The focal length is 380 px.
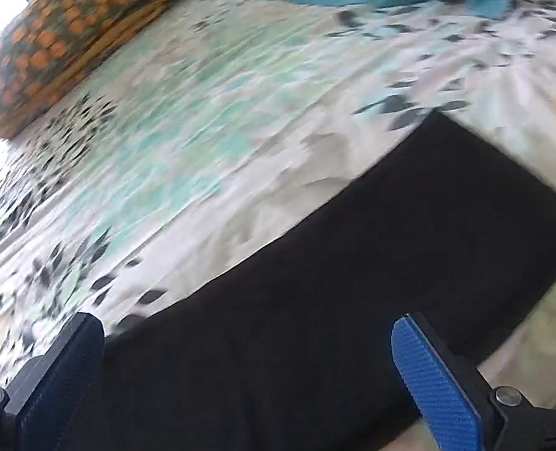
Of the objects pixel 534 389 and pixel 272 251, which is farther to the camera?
pixel 272 251

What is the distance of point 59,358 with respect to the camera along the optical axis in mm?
80

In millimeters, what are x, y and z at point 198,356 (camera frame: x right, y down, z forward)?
(-53, 89, 244)

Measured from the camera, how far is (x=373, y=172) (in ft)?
0.880

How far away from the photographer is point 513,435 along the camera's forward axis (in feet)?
0.185

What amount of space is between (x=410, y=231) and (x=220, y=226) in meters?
0.164

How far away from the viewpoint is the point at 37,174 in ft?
2.233

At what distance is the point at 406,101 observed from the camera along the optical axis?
12.07 inches

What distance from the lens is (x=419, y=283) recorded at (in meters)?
0.204

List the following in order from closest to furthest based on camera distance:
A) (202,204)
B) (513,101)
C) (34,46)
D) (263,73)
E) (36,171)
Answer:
(513,101) → (202,204) → (263,73) → (36,171) → (34,46)

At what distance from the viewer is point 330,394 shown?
193mm

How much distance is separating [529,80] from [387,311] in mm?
226

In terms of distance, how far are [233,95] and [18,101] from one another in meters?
0.820

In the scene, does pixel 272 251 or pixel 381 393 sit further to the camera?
pixel 272 251

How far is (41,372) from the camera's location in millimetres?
73

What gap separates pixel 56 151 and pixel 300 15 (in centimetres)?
57.1

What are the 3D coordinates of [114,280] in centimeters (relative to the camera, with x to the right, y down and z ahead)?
(-16.2, 5.7, 35.4)

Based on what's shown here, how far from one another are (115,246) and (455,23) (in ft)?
1.482

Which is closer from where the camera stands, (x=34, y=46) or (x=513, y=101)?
(x=513, y=101)

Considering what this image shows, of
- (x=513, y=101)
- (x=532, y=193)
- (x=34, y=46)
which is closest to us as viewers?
(x=532, y=193)

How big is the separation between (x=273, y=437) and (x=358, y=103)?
284 millimetres

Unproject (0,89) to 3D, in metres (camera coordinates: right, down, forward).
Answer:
(-0.770, -0.379, 0.805)

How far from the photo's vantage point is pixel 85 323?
96 millimetres
